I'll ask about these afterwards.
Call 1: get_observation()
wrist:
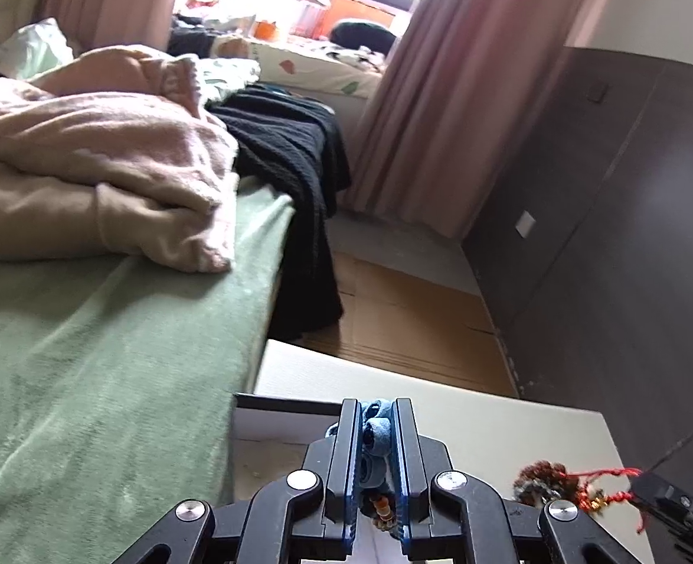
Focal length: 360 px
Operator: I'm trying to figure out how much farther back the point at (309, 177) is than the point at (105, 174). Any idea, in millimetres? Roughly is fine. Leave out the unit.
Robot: 348
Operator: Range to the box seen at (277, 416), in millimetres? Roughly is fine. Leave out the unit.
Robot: 219
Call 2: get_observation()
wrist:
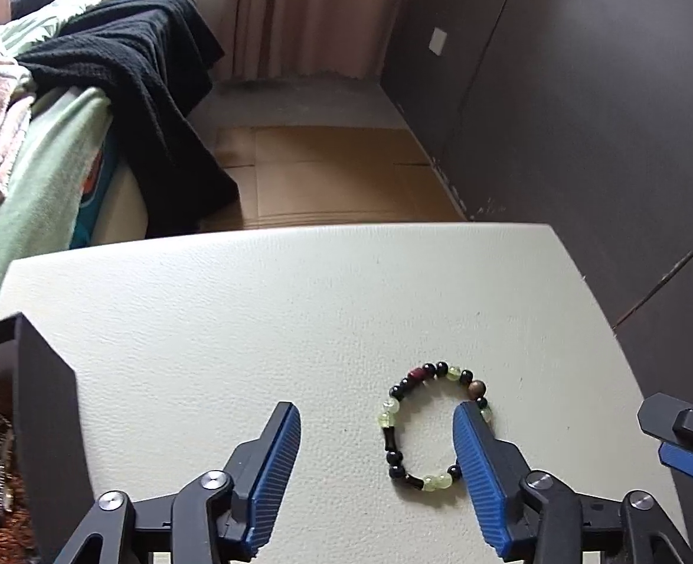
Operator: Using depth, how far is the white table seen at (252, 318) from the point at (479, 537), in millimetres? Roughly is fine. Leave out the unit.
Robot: 160
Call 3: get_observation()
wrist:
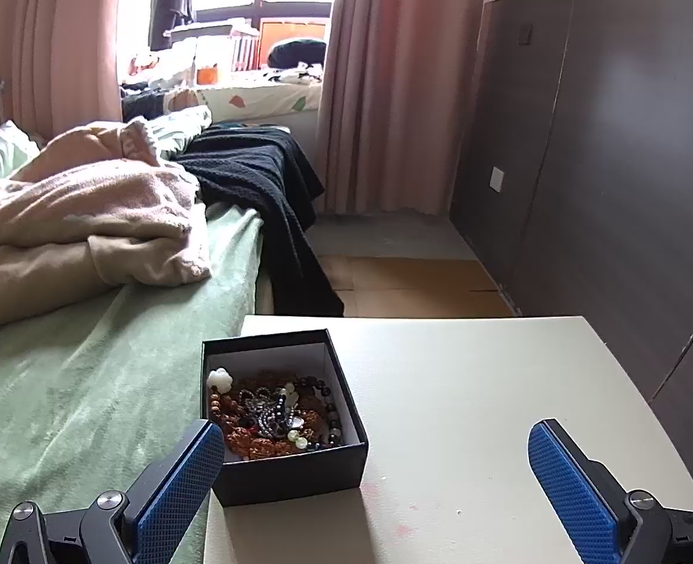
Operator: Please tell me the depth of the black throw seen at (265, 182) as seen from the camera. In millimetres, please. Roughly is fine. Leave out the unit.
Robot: 743
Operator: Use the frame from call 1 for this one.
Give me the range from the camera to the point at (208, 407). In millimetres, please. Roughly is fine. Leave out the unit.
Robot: 256
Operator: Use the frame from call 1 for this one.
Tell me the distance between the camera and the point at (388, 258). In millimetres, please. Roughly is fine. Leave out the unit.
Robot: 1458
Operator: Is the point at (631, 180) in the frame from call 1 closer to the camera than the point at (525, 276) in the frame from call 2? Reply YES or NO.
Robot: NO
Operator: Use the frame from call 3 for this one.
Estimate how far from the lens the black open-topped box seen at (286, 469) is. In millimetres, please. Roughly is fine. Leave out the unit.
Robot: 195
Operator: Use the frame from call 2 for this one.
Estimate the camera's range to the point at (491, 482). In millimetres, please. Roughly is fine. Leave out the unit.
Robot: 71
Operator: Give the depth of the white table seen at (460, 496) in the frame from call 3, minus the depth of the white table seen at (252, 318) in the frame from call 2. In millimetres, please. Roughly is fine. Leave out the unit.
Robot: 36
